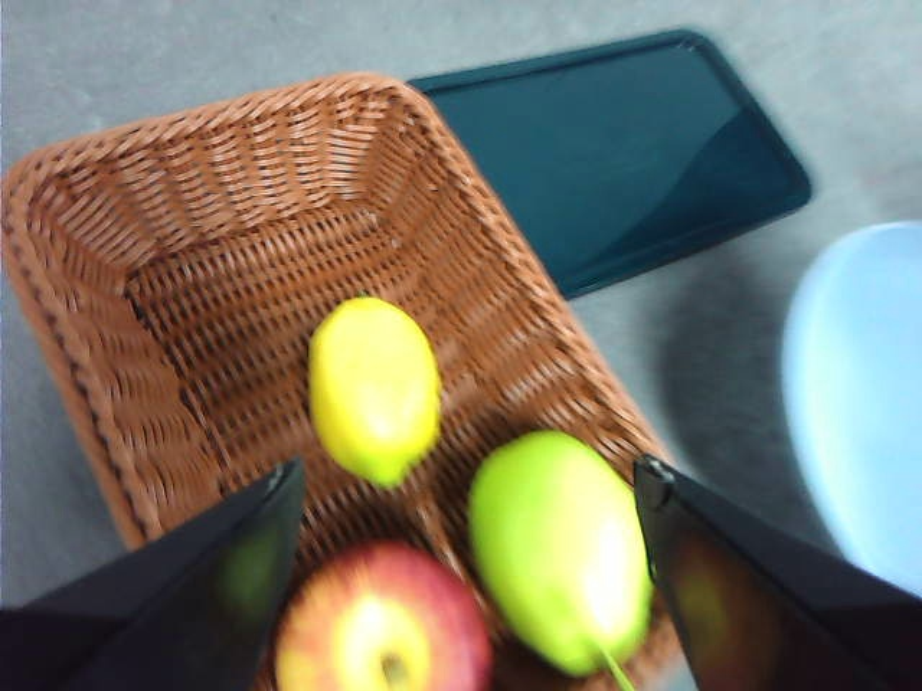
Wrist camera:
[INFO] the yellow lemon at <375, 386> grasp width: 55 mm
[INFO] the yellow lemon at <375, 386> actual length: 79 mm
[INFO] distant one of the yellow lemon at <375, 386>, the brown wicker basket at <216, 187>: the brown wicker basket
